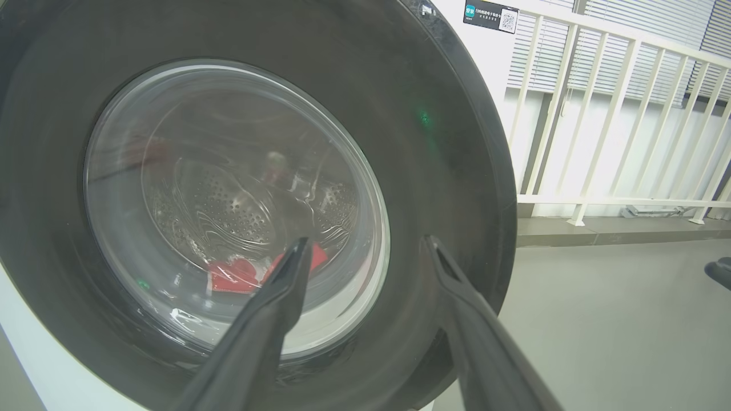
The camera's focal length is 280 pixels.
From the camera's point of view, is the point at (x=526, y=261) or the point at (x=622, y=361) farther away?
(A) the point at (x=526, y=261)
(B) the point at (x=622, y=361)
(A)
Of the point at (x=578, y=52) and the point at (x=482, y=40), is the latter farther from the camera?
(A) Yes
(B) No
(B)
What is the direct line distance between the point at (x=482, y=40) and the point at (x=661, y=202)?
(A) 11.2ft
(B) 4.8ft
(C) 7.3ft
(C)
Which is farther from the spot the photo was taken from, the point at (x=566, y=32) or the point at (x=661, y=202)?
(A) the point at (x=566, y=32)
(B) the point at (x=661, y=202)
(B)
